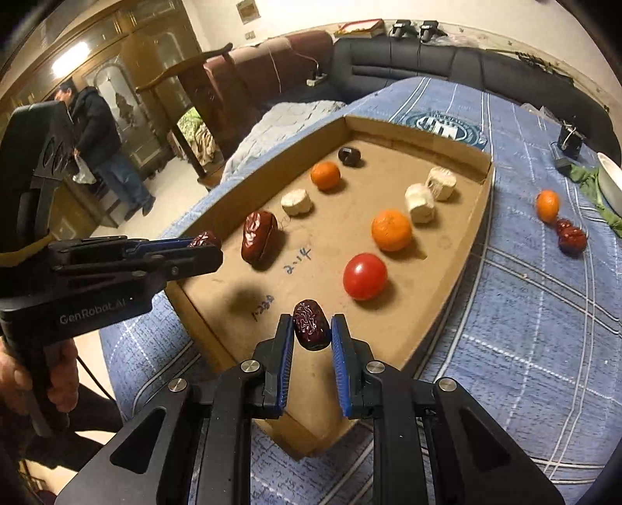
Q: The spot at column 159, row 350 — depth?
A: about 165mm
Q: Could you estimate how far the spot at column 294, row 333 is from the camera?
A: about 113mm
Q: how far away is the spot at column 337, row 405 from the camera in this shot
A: about 125mm
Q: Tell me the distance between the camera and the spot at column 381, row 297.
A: about 161mm
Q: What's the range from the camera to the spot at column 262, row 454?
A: about 110mm
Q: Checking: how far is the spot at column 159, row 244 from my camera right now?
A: about 141mm
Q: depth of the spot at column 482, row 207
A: about 150mm
